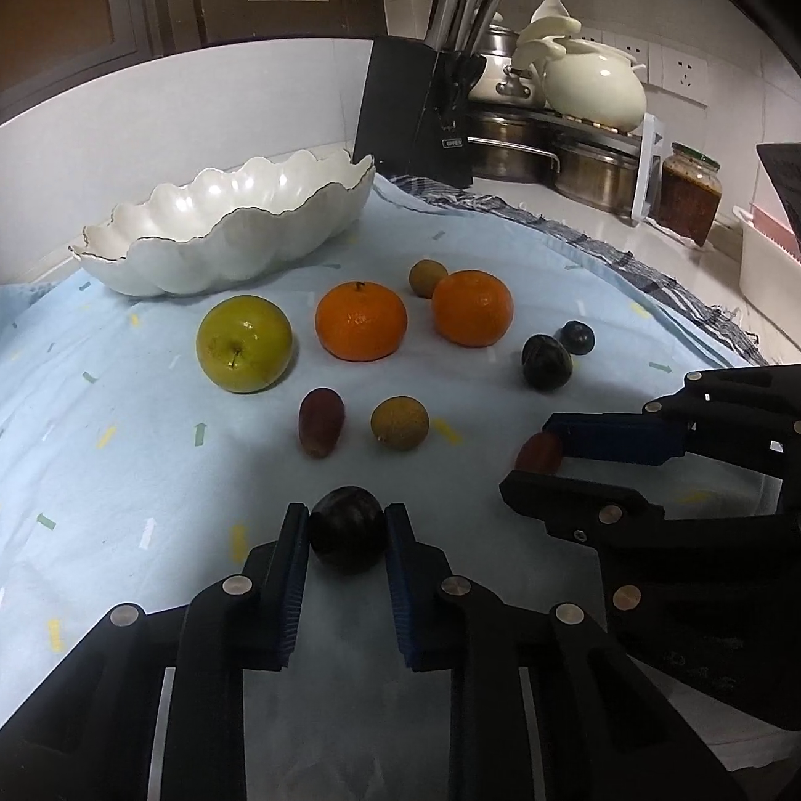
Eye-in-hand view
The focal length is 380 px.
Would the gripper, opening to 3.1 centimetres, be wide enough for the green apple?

No

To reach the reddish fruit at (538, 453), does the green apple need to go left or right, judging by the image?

Right

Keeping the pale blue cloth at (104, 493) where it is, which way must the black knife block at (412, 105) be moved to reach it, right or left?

Left

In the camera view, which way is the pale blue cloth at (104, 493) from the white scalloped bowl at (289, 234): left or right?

Left

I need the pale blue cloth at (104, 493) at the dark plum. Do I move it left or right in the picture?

Right

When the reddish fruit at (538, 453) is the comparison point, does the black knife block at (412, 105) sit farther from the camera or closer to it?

Farther

